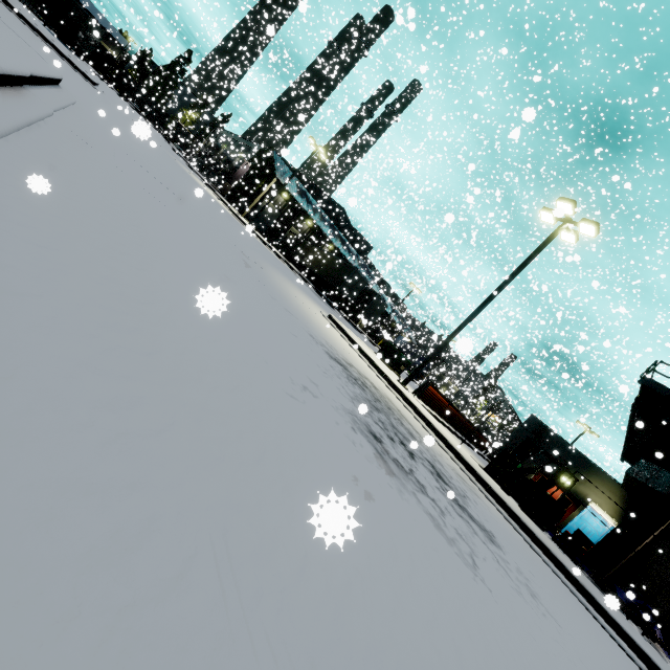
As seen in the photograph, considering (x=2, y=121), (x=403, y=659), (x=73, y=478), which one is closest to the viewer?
(x=73, y=478)

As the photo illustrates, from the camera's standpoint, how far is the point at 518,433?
26.2 metres

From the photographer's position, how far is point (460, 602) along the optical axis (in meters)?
2.52

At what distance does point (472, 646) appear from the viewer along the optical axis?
7.15 ft

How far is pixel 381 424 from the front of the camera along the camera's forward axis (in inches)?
224

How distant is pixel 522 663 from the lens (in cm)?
252

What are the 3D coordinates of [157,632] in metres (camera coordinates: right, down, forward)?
(-0.49, 0.81, 0.92)

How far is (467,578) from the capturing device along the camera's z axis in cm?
303

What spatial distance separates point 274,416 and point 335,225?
156ft

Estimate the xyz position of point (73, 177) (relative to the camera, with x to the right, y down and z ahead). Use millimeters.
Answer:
(-2737, -1651, 3510)

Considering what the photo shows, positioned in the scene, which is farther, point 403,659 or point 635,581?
point 635,581

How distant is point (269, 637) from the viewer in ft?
3.82

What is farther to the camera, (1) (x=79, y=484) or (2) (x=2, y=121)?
(2) (x=2, y=121)

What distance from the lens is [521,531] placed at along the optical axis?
8.21 m

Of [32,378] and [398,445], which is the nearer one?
[32,378]

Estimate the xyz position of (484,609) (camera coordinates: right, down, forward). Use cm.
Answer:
(123, 227, 277)

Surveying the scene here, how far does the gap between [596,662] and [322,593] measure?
5124mm

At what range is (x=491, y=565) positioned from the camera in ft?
13.0

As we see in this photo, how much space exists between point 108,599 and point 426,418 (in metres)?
10.9

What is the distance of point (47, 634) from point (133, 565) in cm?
24

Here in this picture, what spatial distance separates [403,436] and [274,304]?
148 inches

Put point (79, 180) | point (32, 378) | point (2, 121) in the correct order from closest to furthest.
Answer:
point (32, 378)
point (2, 121)
point (79, 180)

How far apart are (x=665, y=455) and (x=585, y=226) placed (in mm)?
16862
